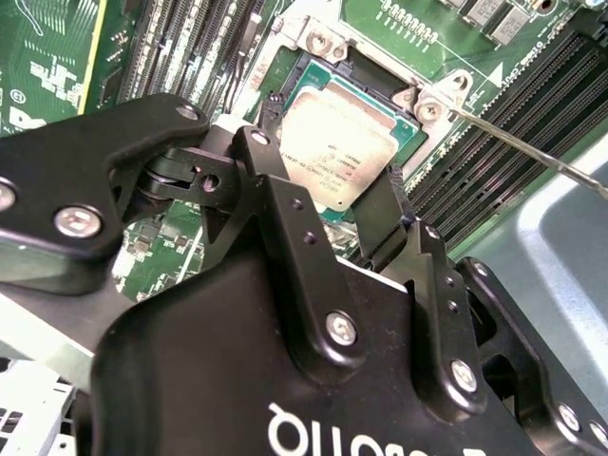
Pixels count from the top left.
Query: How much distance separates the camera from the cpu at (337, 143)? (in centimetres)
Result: Close to 14.5 centimetres.
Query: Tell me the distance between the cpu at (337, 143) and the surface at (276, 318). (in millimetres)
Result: About 91 millimetres, straight-line.
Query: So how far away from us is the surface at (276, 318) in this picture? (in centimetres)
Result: That's 7.1 centimetres.
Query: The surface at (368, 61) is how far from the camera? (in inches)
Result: Roughly 5.0 inches.
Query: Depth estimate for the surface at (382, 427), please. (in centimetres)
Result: It's roughly 6.4 centimetres from the lens.
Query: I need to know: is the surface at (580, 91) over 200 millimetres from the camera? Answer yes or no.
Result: no
